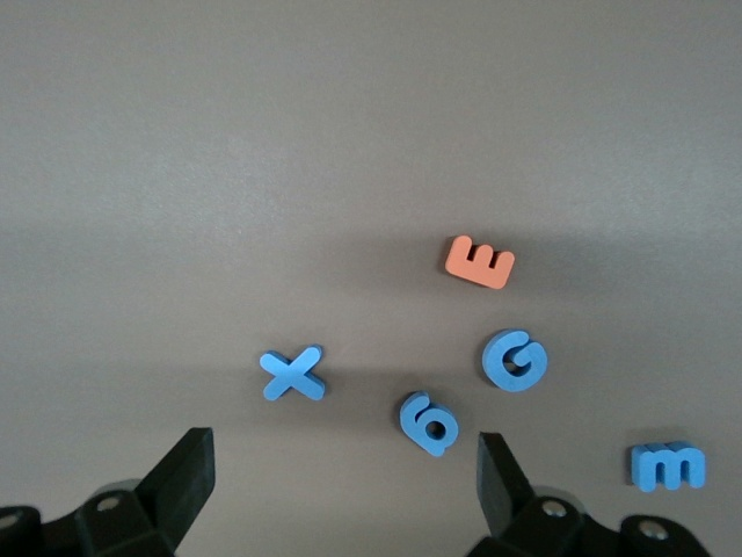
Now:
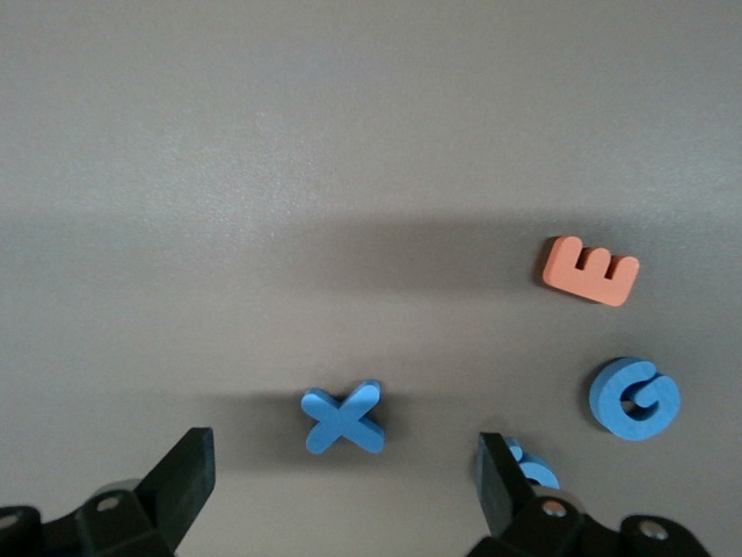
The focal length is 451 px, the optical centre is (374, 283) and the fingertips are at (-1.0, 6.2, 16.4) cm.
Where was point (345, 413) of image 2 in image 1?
[294, 369]
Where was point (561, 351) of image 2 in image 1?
[460, 323]
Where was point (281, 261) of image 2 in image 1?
[246, 252]
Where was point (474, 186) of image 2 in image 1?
[393, 197]
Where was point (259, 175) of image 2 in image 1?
[229, 186]
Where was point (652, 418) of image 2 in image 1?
[526, 374]
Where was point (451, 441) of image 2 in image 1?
[377, 393]
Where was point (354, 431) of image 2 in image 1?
[300, 383]
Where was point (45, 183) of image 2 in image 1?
[64, 189]
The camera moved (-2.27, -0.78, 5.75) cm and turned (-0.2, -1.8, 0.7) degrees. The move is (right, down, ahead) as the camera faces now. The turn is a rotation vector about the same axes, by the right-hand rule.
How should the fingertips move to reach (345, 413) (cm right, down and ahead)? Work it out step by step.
Same point in image 1: (294, 369)
Lens distortion: small
With the camera's turn undone = (294, 369) rotated by (0.2, 1.8, -0.7) degrees = (310, 368)
Parallax in y = 368 - 413 = -45 px
Pixels from centre = 368 - 283 = 85 px
Depth = (focal length * move down - pixels from centre * move ahead) / parallax = (451 * (-0.78) - 85 * 5.75) / (-45) = (-351.78 - 488.75) / (-45) = -840.53 / (-45) = 18.7 cm
Right of the camera = (x - centre x) * depth / focal length = (345 - 374) * 18.7 / 451 = -1.2 cm
Down from the camera = (y - centre y) * depth / focal length = (413 - 283) * 18.7 / 451 = 5.4 cm
From the fingertips = (right, down, depth) - fingertips = (-1.2, 5.4, 18.7) - (-1.0, 6.2, 16.4) = (-0.2, -0.8, 2.3) cm
Would closing now pinch that exact spot? no
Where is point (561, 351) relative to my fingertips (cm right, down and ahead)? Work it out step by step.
Same point in image 1: (460, 323)
Lens distortion: small
With the camera's turn undone = (460, 323) rotated by (0.2, 1.8, -0.7) degrees = (475, 321)
Parallax in x = 475 - 561 = -86 px
Pixels from centre = 475 - 374 = 101 px
Depth = (focal length * move right - pixels from centre * move ahead) / parallax = (451 * (-2.27) - 101 * 5.75) / (-86) = (-1023.77 - 580.75) / (-86) = -1604.52 / (-86) = 18.7 cm
Right of the camera = (x - centre x) * depth / focal length = (561 - 374) * 18.7 / 451 = 7.8 cm
Down from the camera = (y - centre y) * depth / focal length = (351 - 283) * 18.7 / 451 = 2.8 cm
From the fingertips = (right, down, depth) - fingertips = (7.8, 2.8, 18.7) - (-1.0, 6.2, 16.4) = (8.8, -3.4, 2.3) cm
Would closing now pinch that exact spot? no
